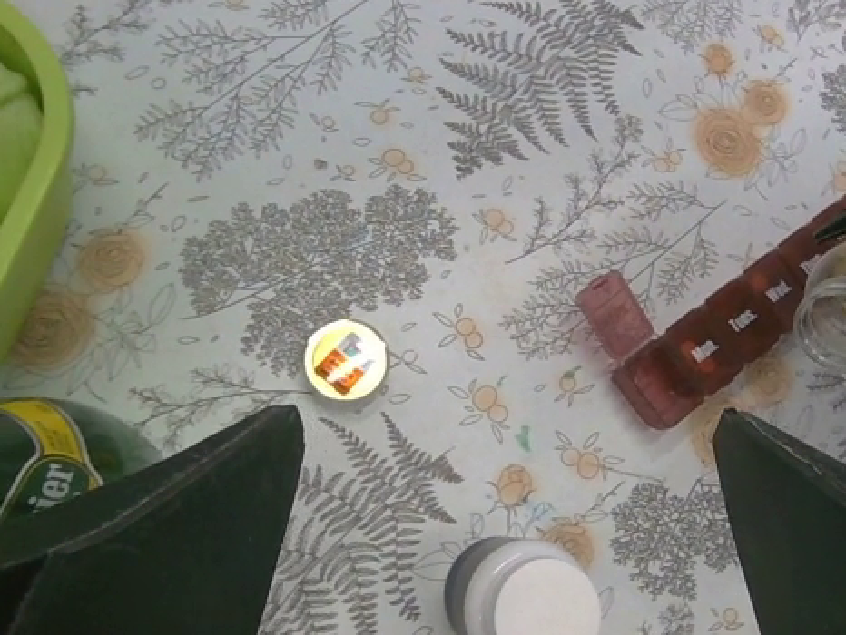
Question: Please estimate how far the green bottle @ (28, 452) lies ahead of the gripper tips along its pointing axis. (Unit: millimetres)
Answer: 13 mm.

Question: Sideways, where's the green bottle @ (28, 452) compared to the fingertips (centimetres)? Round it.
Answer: Left 13 cm.

